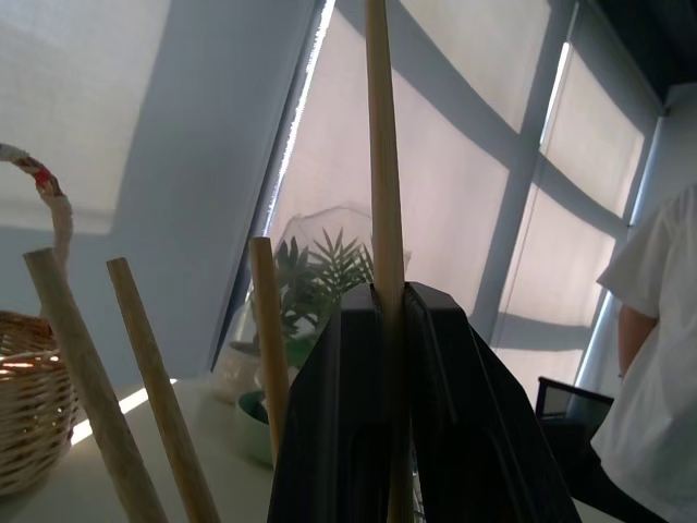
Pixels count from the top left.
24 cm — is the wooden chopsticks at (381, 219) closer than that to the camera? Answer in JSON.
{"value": true}

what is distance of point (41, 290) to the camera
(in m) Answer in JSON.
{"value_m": 0.102}

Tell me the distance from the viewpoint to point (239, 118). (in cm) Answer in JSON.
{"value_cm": 87.9}

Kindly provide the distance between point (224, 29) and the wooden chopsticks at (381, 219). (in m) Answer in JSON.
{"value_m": 0.879}

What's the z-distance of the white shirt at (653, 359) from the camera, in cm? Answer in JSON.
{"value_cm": 79.7}

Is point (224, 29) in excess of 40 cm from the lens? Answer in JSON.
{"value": true}

